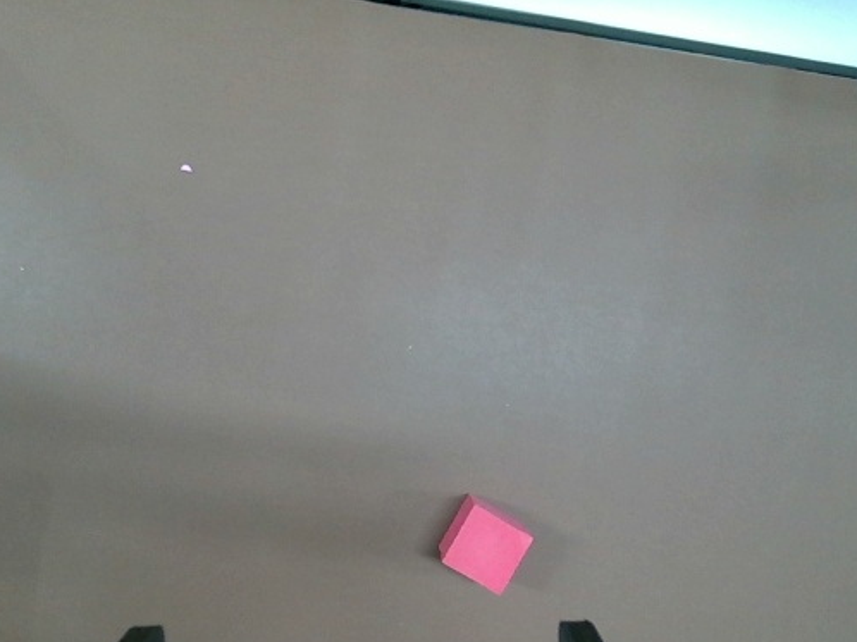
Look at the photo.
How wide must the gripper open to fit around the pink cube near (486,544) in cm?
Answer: 6.5
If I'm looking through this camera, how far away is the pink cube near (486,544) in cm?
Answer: 57.7
